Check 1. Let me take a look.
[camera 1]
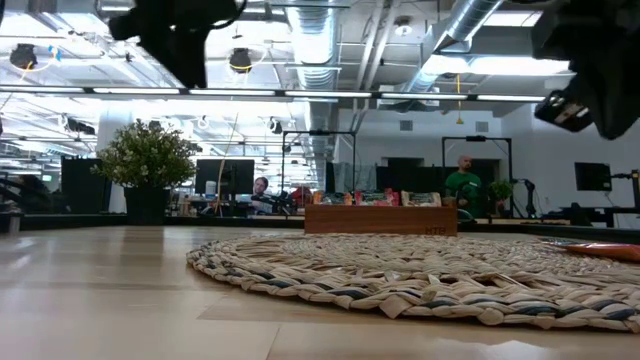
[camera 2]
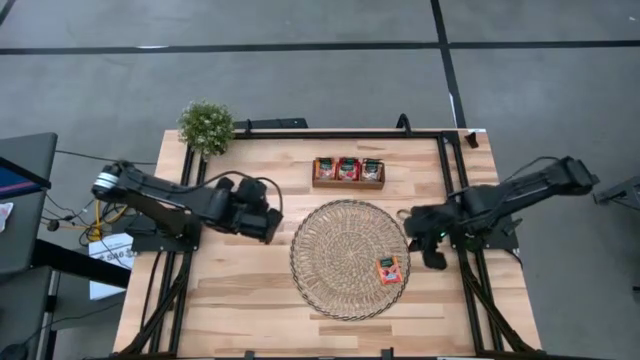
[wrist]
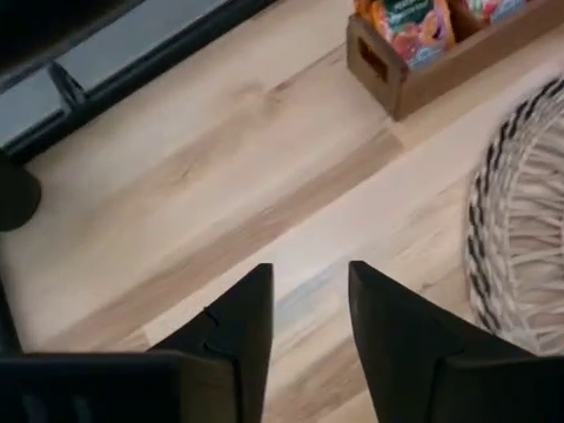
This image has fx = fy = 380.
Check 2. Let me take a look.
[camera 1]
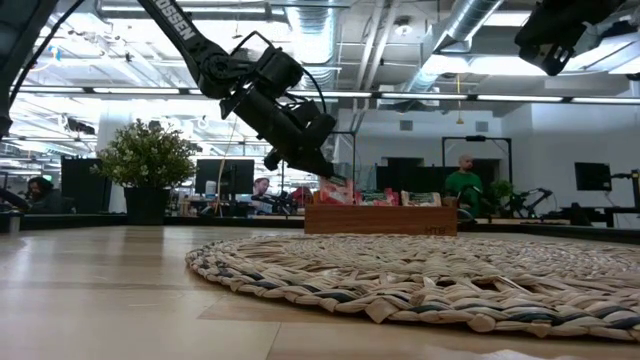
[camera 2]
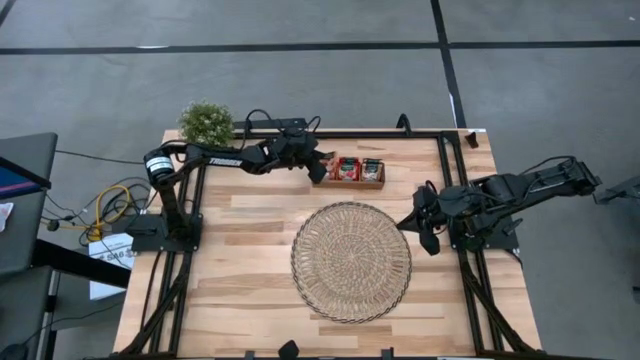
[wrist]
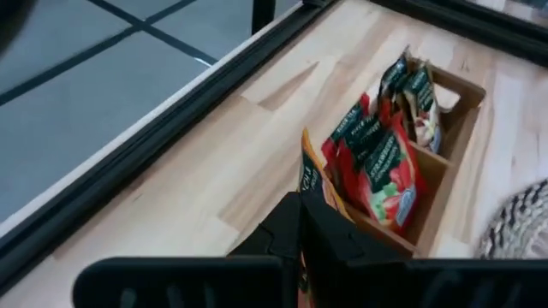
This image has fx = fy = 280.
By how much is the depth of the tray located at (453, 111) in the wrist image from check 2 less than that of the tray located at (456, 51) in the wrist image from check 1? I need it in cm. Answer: 5.8 centimetres
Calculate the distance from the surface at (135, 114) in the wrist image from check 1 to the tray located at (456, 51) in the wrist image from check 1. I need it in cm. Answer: approximately 30.5 centimetres
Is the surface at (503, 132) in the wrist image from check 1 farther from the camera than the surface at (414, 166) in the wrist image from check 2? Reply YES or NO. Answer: YES
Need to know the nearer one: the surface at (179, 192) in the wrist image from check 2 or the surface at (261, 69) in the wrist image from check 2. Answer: the surface at (179, 192) in the wrist image from check 2
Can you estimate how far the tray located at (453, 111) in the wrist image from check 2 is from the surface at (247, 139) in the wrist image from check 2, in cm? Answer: approximately 18.2 centimetres
